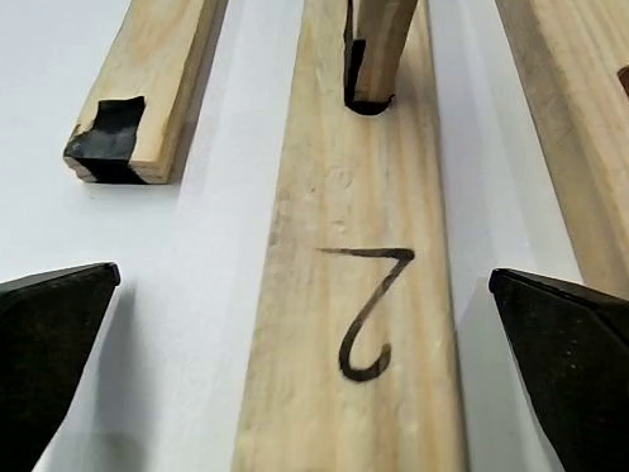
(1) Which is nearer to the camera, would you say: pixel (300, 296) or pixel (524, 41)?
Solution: pixel (300, 296)
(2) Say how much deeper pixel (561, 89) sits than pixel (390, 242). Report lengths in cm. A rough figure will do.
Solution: 3
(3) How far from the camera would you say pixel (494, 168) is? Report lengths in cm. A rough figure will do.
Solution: 12
